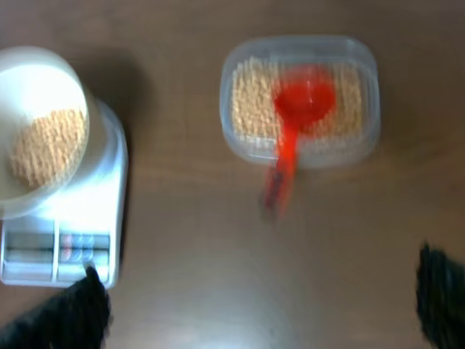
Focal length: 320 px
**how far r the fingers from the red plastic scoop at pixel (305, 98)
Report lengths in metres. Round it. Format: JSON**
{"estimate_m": 0.28}

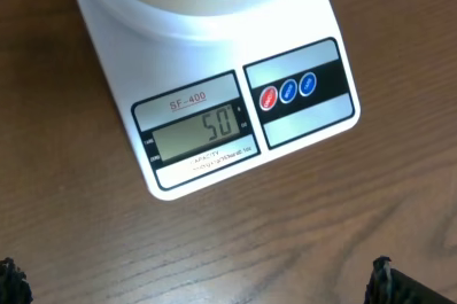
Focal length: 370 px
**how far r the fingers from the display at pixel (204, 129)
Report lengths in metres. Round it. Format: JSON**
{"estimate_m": 0.14}

